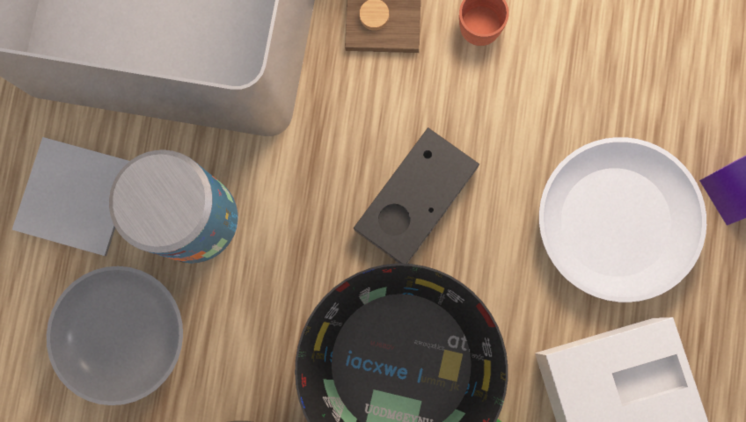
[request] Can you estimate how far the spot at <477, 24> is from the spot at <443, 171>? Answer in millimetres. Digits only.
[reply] 133
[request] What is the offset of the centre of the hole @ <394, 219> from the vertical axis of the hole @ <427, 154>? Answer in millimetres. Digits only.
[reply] 59
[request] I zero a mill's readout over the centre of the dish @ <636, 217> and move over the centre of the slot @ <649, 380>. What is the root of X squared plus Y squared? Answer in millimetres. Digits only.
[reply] 124
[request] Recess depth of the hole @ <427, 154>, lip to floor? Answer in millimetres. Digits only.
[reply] 10
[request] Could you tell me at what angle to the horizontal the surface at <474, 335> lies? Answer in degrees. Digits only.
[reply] 75
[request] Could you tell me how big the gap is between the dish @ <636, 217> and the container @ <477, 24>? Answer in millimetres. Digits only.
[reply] 113
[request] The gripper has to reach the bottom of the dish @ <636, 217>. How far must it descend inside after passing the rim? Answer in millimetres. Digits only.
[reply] 22
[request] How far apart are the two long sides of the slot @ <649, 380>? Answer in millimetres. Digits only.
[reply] 25
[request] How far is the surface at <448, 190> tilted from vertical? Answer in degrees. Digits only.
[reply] 90
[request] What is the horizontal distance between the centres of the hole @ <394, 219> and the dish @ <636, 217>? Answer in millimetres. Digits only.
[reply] 180
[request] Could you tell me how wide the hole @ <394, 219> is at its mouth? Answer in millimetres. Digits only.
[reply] 26
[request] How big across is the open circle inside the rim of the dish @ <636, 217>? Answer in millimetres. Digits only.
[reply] 124
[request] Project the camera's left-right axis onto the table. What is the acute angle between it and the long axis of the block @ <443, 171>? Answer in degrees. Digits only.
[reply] 54
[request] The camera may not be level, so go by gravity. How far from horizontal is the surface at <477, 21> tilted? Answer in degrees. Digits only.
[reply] 0
